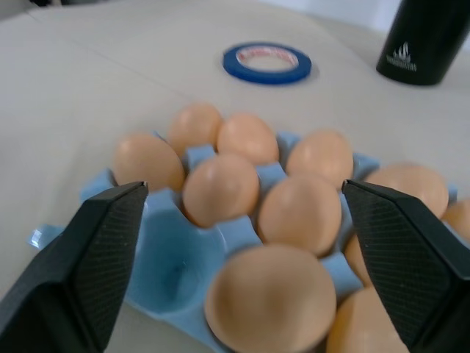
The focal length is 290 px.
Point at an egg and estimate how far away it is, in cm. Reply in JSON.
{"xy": [271, 298], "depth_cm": 11.0}
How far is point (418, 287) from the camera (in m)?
0.065
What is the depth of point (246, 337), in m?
0.105
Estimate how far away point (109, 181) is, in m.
0.175
